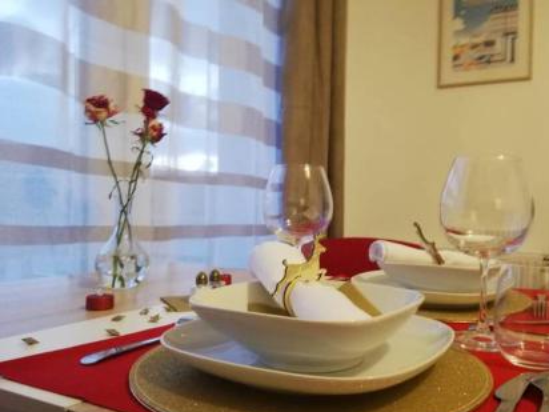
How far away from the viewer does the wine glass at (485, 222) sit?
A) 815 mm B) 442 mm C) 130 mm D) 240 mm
A) 815 mm
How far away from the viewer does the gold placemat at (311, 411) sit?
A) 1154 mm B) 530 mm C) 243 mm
B) 530 mm
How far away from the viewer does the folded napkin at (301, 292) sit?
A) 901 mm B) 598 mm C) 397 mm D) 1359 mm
B) 598 mm
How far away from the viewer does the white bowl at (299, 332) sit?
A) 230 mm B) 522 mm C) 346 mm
B) 522 mm
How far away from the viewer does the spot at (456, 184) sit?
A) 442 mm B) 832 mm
B) 832 mm
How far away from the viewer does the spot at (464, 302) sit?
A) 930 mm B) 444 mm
A) 930 mm
